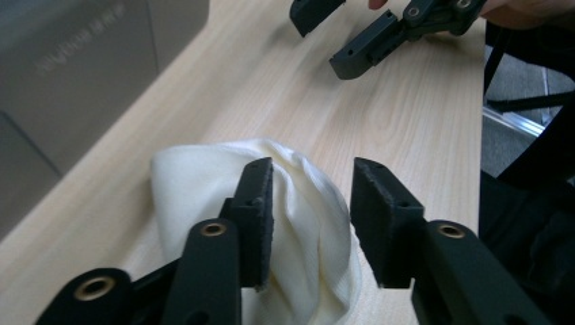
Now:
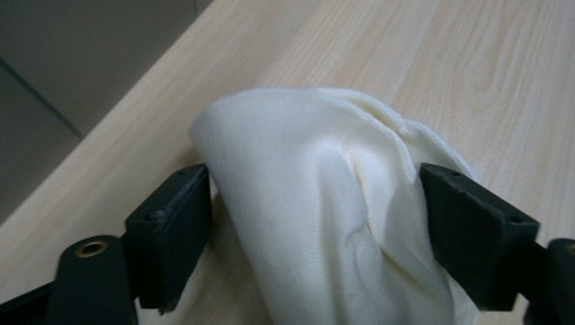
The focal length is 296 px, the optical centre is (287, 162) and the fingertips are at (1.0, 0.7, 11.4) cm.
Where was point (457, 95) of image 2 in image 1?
[365, 133]
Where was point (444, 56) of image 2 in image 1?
[355, 103]
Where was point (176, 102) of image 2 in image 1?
[142, 145]
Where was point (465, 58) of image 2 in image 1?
[371, 105]
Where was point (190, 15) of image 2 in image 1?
[146, 81]
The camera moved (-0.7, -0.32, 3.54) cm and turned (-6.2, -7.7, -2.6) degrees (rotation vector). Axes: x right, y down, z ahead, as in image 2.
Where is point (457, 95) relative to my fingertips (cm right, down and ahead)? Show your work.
Same point in image 1: (365, 133)
Lens distortion: small
Corrected for the turn = (365, 133) rotated by (6.2, 7.7, 2.6) degrees = (413, 103)
Parallax in x = 413 − 457 = -44 px
Pixels from centre = 413 − 287 = 126 px
Depth = (focal length × move right − pixels from centre × move ahead) / parallax = (296 × (-0.7) − 126 × 3.54) / (-44) = (-207.2 − 446.04) / (-44) = -653.24 / (-44) = 14.8 cm
Right of the camera = (x − centre x) × depth / focal length = (457 − 287) × 14.8 / 296 = 8.5 cm
Down from the camera = (y − centre y) × depth / focal length = (95 − 162) × 14.8 / 296 = -3.4 cm
Offset = (right, down, depth) − fingertips = (8.5, -3.4, 14.8) − (1.0, 0.7, 11.4) = (7.5, -4.1, 3.4) cm
If I closed now, would that point be between the fingertips? no
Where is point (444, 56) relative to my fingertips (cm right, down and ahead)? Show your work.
Same point in image 1: (355, 103)
Lens distortion: small
Corrected for the turn = (355, 103) rotated by (6.2, 7.7, 2.6) degrees = (405, 70)
Parallax in x = 405 − 444 = -39 px
Pixels from centre = 405 − 287 = 118 px
Depth = (focal length × move right − pixels from centre × move ahead) / parallax = (296 × (-0.7) − 118 × 3.54) / (-39) = (-207.2 − 417.72) / (-39) = -624.92 / (-39) = 16.0 cm
Right of the camera = (x − centre x) × depth / focal length = (444 − 287) × 16.0 / 296 = 8.5 cm
Down from the camera = (y − centre y) × depth / focal length = (56 − 162) × 16.0 / 296 = -5.7 cm
Offset = (right, down, depth) − fingertips = (8.5, -5.7, 16.0) − (1.0, 0.7, 11.4) = (7.5, -6.4, 4.6) cm
If I closed now, would that point be between the fingertips? no
